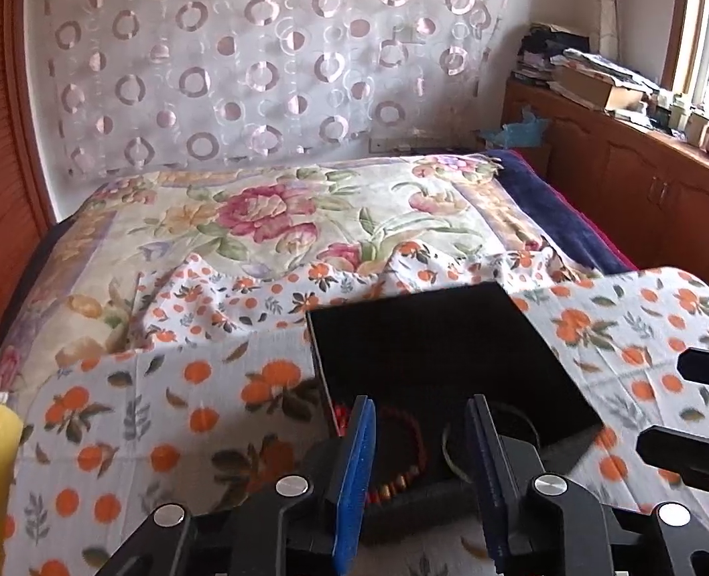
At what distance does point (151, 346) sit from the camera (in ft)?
1.914

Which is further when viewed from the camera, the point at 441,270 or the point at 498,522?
the point at 441,270

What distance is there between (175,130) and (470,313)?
6.350ft

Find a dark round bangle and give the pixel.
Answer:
[445, 445]

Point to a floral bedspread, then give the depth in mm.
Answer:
[289, 225], 996 mm

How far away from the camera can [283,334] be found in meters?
0.306

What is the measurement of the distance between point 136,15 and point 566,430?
6.894ft

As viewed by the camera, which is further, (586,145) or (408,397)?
(586,145)

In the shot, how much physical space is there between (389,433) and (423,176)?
1.090m

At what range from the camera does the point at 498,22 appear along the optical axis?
1.722 metres

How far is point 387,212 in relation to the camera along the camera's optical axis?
3.419ft

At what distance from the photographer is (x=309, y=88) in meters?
1.809

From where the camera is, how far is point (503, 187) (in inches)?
47.38

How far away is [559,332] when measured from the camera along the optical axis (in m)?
0.300

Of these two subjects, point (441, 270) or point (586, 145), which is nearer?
point (441, 270)

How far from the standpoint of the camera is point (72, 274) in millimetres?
745

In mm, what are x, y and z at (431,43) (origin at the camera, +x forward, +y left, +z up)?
(1752, -333, 1208)

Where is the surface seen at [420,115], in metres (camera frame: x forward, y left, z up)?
(1.972, -0.314, 0.889)

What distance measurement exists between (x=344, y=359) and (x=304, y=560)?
0.626 ft
